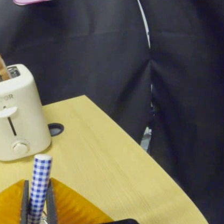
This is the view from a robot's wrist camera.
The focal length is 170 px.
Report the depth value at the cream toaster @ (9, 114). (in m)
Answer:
about 0.225 m
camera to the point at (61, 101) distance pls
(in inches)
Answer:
about 21.9 in
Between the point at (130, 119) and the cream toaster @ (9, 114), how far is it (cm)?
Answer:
about 62.9 cm
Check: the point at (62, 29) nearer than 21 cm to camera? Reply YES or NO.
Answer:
NO
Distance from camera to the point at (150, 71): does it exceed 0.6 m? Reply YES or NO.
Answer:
YES
